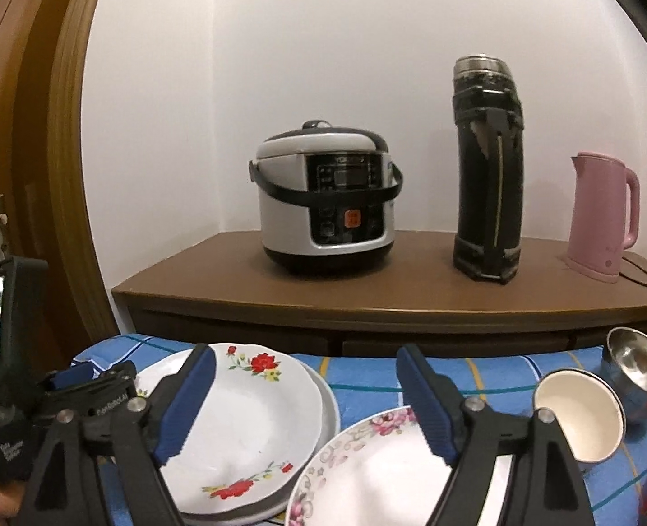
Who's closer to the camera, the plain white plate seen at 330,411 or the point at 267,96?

The plain white plate seen at 330,411.

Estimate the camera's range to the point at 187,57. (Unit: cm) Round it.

48 cm.

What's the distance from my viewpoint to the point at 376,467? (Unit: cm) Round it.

15 cm.

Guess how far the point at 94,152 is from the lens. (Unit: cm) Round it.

30 cm.

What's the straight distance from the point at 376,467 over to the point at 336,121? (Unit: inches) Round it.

26 in.

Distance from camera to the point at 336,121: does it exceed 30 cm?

Yes.

